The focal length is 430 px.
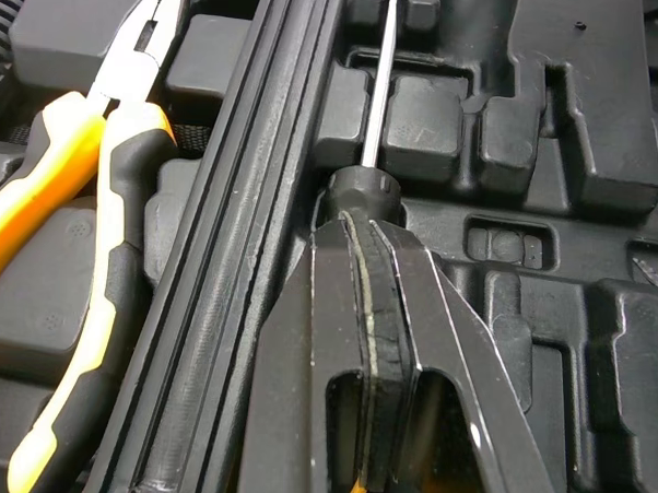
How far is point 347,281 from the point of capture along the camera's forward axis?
6.7 cm

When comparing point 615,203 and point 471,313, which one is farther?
point 615,203

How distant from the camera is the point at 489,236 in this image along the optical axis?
0.12 meters

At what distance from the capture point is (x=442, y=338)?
0.06 meters

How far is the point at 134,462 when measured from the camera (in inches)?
3.27

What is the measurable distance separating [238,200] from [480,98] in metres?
0.09

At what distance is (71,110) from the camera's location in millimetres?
117

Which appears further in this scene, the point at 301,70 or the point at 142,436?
the point at 301,70

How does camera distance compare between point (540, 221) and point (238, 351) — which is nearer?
point (238, 351)

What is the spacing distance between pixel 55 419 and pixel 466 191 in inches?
4.45

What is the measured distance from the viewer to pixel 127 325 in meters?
0.10

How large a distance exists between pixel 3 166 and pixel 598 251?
168mm

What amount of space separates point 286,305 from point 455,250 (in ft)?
0.21

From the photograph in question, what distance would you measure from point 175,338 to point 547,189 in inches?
4.22

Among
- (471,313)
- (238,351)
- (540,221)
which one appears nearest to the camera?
(471,313)

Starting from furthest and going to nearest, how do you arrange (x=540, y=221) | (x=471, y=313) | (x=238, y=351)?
(x=540, y=221) > (x=238, y=351) > (x=471, y=313)

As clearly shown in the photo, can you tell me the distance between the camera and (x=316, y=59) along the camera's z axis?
124 mm

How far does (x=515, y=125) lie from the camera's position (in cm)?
12.0

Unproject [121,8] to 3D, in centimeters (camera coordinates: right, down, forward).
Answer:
(-6.7, -7.7, 13.7)

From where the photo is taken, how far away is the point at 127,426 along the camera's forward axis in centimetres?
8.6

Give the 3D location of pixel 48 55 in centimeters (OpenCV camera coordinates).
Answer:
(-8.8, -6.0, 13.3)

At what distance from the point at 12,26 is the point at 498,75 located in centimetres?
15.8

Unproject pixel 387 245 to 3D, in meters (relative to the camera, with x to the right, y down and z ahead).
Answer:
(0.011, 0.000, 0.077)
